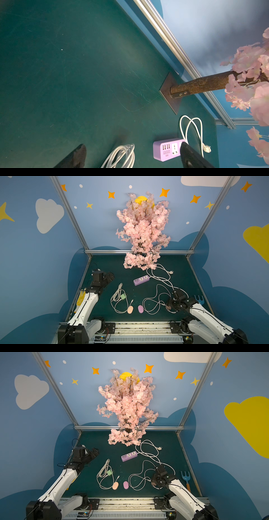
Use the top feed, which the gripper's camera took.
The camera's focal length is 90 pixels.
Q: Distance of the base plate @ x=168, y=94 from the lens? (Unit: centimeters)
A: About 41.5 centimetres from the camera.
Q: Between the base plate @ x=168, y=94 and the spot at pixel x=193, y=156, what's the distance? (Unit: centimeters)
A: Somewhere around 36.2 centimetres.
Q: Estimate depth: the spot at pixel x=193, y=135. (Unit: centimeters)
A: Close to 47.8 centimetres.
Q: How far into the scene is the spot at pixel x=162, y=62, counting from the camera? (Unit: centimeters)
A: The camera is 44.2 centimetres from the spot at pixel x=162, y=62.
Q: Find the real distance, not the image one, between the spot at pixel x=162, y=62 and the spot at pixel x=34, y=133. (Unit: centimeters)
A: Close to 46.0 centimetres.
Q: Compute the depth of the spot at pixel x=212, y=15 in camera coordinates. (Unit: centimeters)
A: Its depth is about 30.4 centimetres.
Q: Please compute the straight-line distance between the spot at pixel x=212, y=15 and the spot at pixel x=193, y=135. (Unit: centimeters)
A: Around 47.8 centimetres, point to point.
